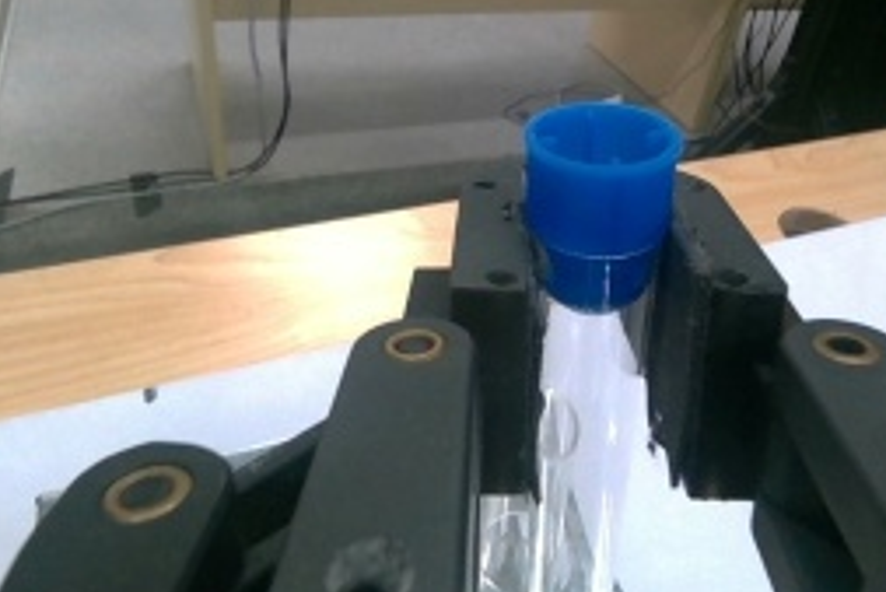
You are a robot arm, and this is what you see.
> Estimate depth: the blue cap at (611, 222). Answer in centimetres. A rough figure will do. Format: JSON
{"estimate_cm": 9}
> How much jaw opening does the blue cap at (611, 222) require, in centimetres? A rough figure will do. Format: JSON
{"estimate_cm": 2}
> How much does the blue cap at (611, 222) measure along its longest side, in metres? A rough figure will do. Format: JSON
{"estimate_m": 0.03}
